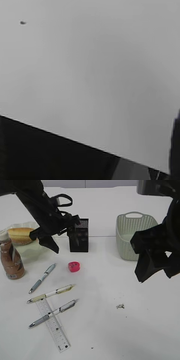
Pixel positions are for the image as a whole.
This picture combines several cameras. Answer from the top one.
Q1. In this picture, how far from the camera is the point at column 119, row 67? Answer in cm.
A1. The camera is 35.0 cm from the point at column 119, row 67.

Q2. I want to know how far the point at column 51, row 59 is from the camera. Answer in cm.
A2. 35.8 cm from the camera.

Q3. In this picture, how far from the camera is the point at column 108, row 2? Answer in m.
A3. Close to 0.339 m.

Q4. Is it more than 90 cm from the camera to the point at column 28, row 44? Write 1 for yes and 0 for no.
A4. 0

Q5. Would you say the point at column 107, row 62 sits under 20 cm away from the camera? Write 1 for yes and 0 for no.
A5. 0

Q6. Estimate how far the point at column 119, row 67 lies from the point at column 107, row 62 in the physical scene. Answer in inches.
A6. 0.5 in

